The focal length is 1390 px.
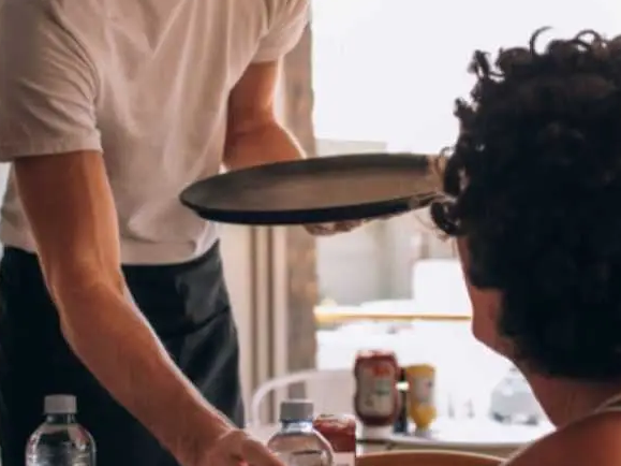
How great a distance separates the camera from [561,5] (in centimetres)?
356

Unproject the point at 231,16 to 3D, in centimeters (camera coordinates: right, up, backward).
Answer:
(-10, 28, -182)

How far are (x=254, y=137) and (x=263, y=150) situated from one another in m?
0.03

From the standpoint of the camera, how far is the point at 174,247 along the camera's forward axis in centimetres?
180

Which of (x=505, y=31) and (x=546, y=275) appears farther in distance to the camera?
(x=505, y=31)

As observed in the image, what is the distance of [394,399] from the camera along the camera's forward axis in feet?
11.4

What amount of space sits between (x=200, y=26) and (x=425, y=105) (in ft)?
7.26

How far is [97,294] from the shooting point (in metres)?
1.50

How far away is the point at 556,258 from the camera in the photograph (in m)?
0.97

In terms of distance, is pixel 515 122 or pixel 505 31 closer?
pixel 515 122

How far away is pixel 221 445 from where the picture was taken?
4.02 feet

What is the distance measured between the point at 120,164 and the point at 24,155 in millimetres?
186

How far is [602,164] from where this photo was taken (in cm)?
96

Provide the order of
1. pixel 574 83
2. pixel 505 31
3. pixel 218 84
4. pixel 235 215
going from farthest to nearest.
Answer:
pixel 505 31, pixel 218 84, pixel 235 215, pixel 574 83

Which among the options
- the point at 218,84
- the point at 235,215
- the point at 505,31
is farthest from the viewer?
the point at 505,31

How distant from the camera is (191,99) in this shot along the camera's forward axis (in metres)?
1.80

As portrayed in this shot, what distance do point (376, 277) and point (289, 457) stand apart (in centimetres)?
331

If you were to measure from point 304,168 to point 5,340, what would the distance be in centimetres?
61

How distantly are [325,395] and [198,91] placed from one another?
2.34m

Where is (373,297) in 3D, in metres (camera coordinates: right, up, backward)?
(0.21, -0.22, -4.64)

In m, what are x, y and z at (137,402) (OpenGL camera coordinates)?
(-0.17, -0.17, -1.40)

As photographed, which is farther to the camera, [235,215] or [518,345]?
[235,215]

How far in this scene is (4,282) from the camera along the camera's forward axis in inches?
72.8
